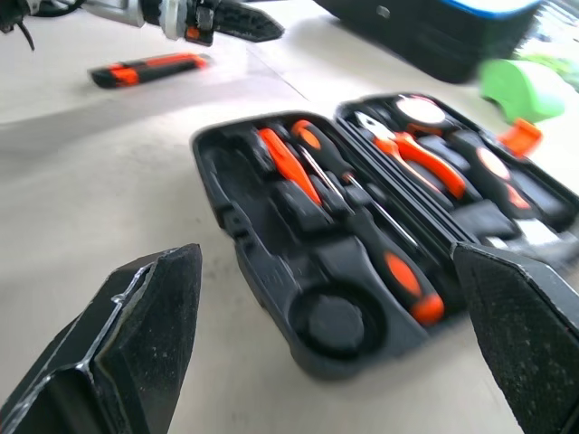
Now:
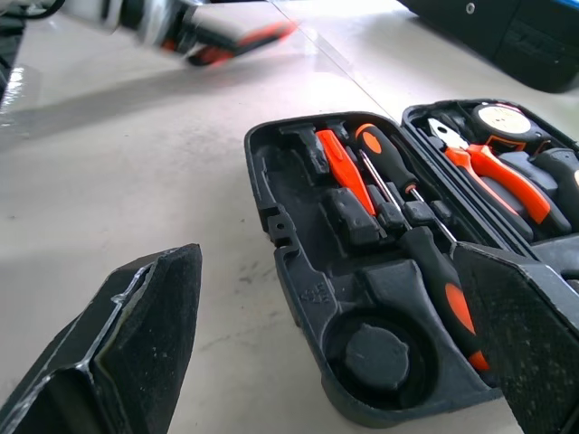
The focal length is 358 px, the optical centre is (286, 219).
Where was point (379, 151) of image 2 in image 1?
[318, 146]
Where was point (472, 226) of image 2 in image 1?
[403, 204]
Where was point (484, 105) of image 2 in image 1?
[401, 97]
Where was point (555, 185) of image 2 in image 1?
[466, 164]
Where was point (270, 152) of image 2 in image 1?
[217, 154]
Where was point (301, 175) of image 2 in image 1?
[249, 174]
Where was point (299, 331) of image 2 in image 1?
[265, 312]
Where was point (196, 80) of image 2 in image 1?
[133, 90]
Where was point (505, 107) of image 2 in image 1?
[420, 98]
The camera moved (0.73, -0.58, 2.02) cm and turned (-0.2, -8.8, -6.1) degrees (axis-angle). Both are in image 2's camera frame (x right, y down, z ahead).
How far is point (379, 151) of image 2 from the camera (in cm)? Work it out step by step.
Same point in image 1: (318, 146)
Lens distortion: small
With the camera's turn undone = (318, 146) rotated by (0.2, 8.8, 6.1) degrees = (383, 150)
Shift in x = 383 - 379 = 4 px, too small to triangulate
Depth ≈ 28.3 cm
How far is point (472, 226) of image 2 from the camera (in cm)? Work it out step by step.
Same point in image 1: (403, 204)
Lens distortion: small
With the camera's turn undone = (403, 204) rotated by (0.2, 8.8, 6.1) degrees = (469, 218)
Shift in y = 218 - 226 = -8 px, too small to triangulate
Depth ≈ 23.2 cm
